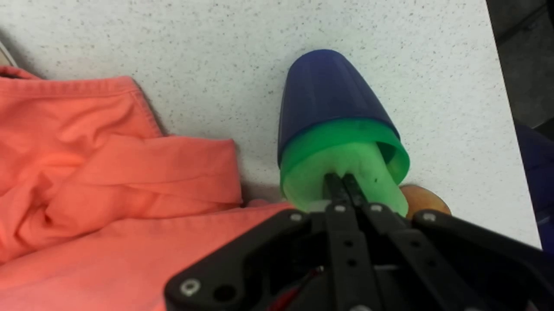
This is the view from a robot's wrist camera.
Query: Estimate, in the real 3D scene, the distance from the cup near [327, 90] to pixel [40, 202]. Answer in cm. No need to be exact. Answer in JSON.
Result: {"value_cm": 22}
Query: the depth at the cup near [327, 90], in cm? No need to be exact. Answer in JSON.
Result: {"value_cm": 18}
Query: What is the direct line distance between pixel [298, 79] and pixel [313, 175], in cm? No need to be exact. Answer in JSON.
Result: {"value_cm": 8}
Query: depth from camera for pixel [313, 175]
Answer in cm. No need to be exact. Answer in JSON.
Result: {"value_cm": 16}
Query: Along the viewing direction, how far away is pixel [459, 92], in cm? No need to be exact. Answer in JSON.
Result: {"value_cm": 29}
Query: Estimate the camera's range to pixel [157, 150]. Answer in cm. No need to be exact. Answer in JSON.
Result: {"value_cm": 22}
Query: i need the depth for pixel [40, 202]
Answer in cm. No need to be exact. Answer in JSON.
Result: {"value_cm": 23}
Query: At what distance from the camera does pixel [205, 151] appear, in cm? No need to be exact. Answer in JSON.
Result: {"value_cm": 25}
